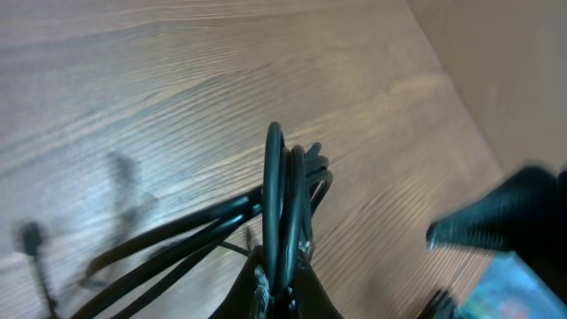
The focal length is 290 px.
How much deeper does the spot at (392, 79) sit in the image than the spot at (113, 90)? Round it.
about 11 in

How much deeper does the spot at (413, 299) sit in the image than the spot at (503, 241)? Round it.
about 11 in

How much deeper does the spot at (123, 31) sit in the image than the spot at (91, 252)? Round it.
about 3 in

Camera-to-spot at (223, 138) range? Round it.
about 16 in

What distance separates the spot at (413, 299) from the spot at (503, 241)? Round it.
about 14 in

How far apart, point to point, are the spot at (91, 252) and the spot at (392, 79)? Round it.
about 24 in

